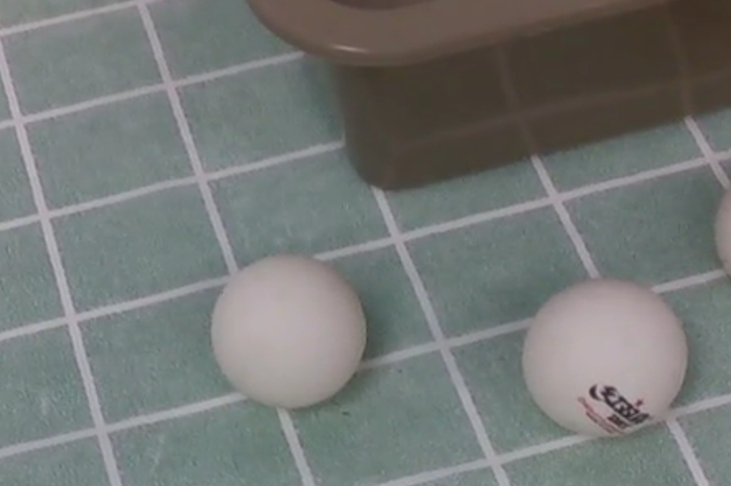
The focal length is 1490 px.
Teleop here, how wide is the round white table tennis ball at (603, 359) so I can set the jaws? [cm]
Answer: 3.9 centimetres
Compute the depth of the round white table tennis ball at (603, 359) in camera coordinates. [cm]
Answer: 36.1 centimetres
